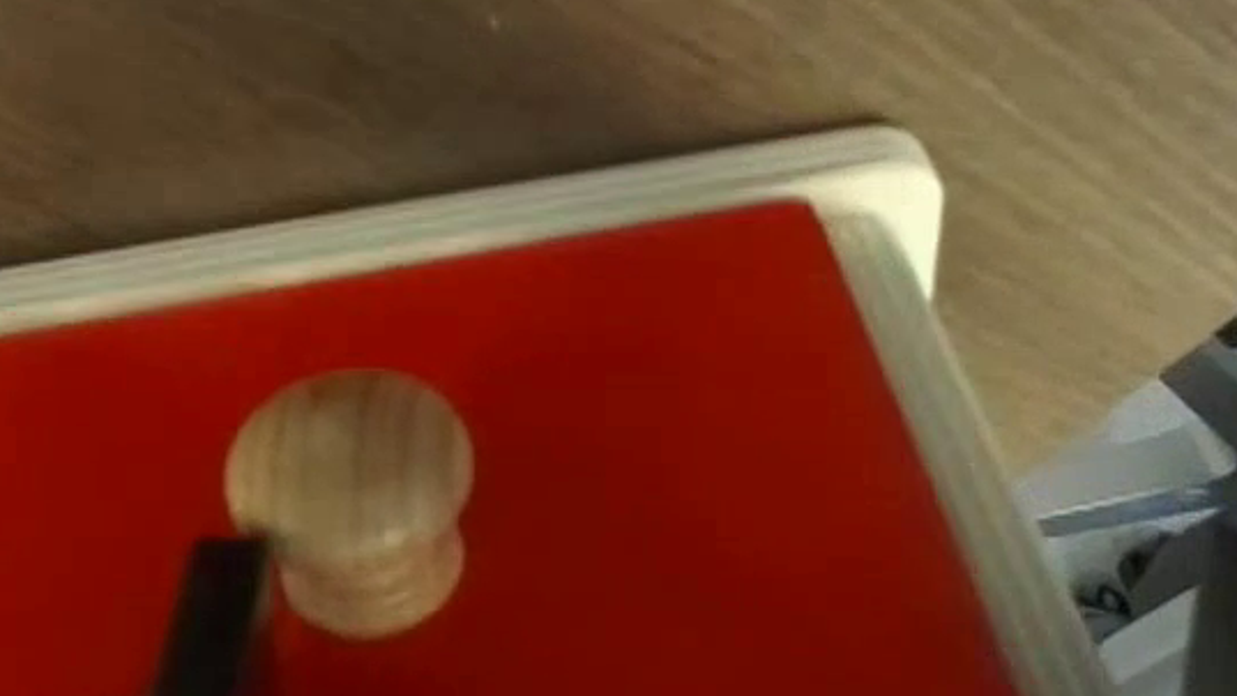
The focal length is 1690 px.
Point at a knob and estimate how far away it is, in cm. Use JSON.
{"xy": [348, 485], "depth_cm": 16.1}
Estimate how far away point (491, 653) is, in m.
0.166
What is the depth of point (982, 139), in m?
0.215
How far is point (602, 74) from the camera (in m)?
0.204
